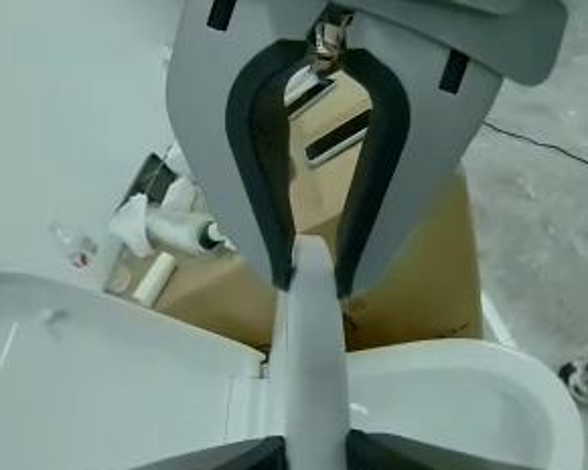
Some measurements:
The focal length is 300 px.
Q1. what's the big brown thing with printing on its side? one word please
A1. box

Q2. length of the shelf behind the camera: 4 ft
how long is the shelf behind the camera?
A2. 4 ft

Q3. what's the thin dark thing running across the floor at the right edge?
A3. a black cable

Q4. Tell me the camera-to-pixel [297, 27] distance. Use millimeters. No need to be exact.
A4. 81 mm.

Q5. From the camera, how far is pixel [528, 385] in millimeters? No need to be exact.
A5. 318 mm.

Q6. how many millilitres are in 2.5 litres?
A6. 2500 ml

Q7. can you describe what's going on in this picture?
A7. a grey gripper with two curved black fingers is closed around or right up against an upright white piece in the middle. wide, smooth white surfaces with rounded edges spread out on both sides below it. behind them is a brown surface with some dark and white items on it, plus a pale grey floor to the right.

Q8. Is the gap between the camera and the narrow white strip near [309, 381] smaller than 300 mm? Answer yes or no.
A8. Yes.

